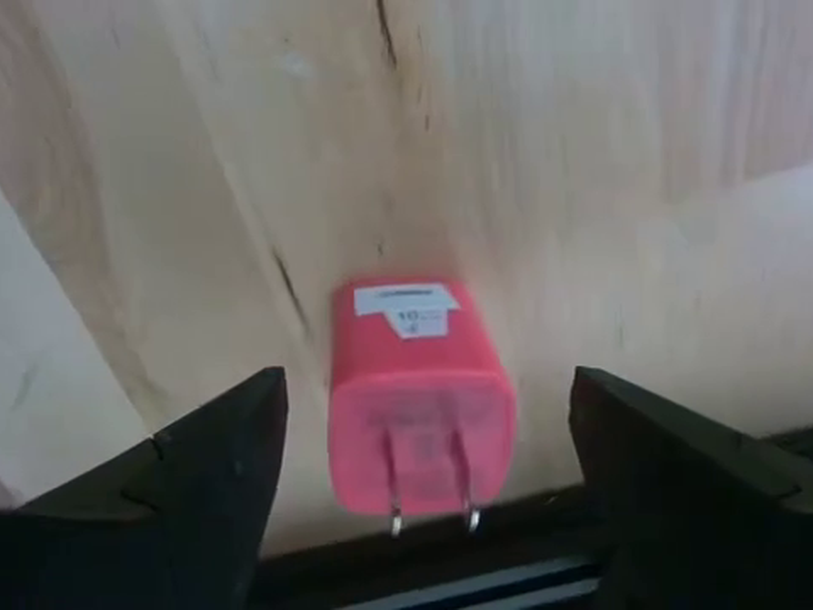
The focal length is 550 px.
Operator: Please, the length of the pink-red plug? (Unit: centimeters) No need to be exact. Leave out the unit.
Robot: 5
Operator: Give me the width of the pink-red plug, please. (Unit: centimeters) No need to be exact. Leave out the unit.
Robot: 3
Operator: So how far away from us is the pink-red plug in this picture? (Unit: centimeters) No need to be exact. Leave out the unit.
Robot: 10
